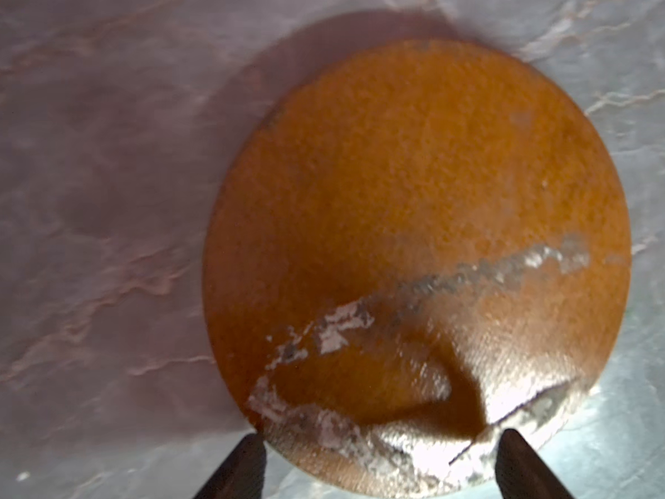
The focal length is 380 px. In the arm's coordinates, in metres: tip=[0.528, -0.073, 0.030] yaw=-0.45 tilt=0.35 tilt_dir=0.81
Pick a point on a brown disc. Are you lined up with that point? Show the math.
Brown disc: pixel (415, 230)
Spot straight below the gripper: (378, 451)
Offset right in the picture: about 0.009 m
Offset up in the picture: about 0.052 m
Picture right, in the arm's axes = (cos(yaw), sin(yaw)) = (cos(-0.45), sin(-0.45)) = (0.900, -0.435)
Picture up, in the arm's axes = (-sin(yaw), cos(yaw)) = (0.435, 0.900)
Move = offset right * picture right + offset up * picture up = 0.009 * (0.900, -0.435) + 0.052 * (0.435, 0.900) = (0.031, 0.043) m
Target = tip + move = (0.528, -0.073) + (0.031, 0.043) = (0.559, -0.030) m
Distance to move = sqrt(0.031^2 + 0.043^2) = 0.053 m
Lined up (within 0.02 m)? 0.053 >= 0.02, so no
